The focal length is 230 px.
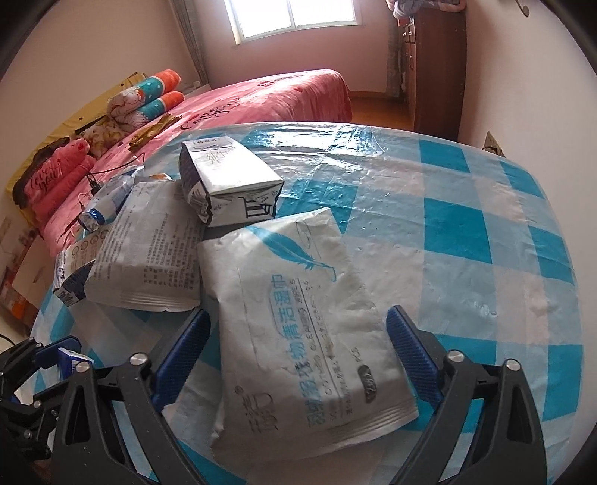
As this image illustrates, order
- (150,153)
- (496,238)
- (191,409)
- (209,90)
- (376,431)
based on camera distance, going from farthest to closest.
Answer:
(209,90), (150,153), (496,238), (191,409), (376,431)

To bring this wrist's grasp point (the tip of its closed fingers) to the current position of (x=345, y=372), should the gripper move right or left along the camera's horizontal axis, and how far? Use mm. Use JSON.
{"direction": "right", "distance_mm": 17}

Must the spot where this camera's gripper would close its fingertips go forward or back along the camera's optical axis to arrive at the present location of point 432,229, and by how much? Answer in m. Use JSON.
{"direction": "forward", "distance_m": 0.019}

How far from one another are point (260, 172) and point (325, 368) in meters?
0.134

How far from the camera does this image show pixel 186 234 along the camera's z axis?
6.08 inches

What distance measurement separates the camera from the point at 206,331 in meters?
0.104

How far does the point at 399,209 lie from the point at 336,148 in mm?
109

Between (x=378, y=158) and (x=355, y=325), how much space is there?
175 mm

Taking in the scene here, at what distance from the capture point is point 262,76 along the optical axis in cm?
212.4

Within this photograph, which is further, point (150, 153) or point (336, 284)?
point (150, 153)

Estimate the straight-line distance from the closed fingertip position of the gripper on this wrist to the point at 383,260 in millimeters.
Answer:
60

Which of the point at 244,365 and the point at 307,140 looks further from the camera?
the point at 307,140

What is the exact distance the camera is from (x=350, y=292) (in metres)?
0.109

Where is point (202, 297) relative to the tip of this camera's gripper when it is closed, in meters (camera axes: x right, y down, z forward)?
(-0.066, -0.003, 0.011)

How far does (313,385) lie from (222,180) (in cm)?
12.9

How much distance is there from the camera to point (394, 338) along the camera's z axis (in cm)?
9.6

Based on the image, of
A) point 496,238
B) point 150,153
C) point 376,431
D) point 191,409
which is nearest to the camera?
point 376,431

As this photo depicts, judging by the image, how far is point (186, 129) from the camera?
0.755 metres

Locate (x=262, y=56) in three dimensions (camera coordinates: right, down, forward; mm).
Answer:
(-435, -2167, 1914)

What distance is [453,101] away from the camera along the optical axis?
0.935 meters

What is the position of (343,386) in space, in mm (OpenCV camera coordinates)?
(17, 56, 80)

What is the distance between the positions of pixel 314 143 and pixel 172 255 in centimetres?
19.2

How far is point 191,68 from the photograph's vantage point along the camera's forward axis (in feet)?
6.658

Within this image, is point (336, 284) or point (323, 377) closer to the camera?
point (323, 377)

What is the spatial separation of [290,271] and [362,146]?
0.184 meters

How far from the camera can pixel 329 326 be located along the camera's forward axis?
0.317 ft

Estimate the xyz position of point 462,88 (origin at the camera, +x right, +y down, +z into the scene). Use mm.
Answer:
(946, -922, 840)
